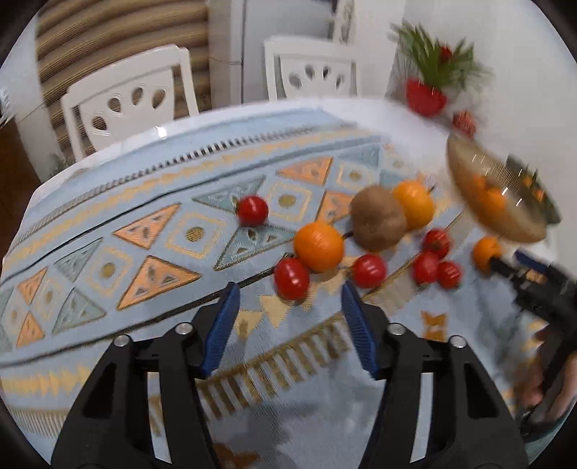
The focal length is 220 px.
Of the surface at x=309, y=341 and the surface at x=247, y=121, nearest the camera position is the surface at x=309, y=341.
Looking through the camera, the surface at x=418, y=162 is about 33 cm away.
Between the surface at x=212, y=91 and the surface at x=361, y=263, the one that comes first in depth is the surface at x=361, y=263.
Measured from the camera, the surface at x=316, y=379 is 13 cm away.
